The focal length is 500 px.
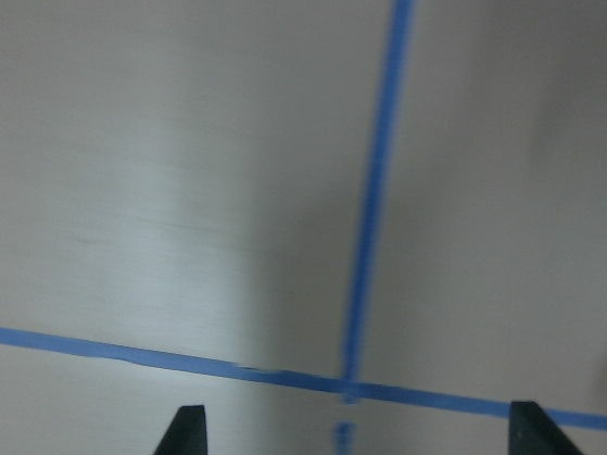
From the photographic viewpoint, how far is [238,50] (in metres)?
0.250

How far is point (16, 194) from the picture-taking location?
26.7 centimetres

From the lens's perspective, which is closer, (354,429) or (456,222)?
(456,222)

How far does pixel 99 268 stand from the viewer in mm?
276

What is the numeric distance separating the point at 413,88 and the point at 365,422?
0.191 meters

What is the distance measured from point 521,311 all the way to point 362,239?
0.325ft

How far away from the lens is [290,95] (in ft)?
0.833

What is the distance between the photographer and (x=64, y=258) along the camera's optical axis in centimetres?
27.5

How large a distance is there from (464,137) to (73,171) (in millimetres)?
202

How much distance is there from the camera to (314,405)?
0.292m

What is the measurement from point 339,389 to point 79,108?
206 millimetres

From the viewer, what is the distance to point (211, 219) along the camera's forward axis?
269 mm

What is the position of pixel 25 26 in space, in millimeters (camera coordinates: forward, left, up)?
(248, 135, 98)

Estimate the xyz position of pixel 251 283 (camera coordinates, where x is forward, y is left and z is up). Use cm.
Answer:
(27.6, 2.9, -3.1)

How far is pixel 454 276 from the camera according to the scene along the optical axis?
0.273m

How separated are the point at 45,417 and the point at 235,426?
11.2 centimetres

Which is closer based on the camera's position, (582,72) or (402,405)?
(582,72)

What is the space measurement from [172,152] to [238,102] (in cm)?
4.3

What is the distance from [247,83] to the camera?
0.253 metres

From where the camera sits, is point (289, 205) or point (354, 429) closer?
point (289, 205)

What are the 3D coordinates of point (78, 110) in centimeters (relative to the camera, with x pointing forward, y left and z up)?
(25.7, 11.3, 5.9)
